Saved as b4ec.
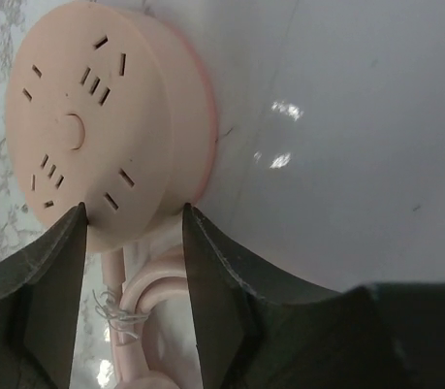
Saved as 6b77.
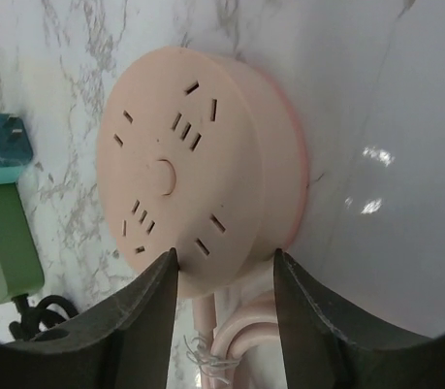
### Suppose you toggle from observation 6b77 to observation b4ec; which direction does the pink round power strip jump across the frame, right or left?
left

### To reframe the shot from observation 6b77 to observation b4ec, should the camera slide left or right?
right

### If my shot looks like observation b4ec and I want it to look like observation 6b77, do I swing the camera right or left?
left

